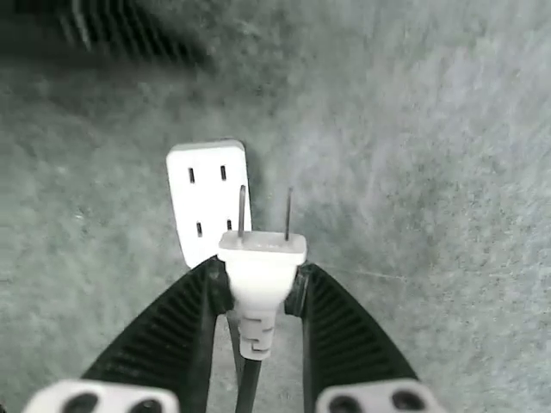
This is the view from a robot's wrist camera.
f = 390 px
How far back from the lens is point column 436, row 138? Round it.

About 19 cm.

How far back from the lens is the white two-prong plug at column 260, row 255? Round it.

About 12 cm.

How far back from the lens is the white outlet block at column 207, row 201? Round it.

About 16 cm.

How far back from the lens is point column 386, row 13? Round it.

About 17 cm.

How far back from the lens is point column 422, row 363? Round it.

About 23 cm.

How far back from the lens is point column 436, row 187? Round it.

About 20 cm.

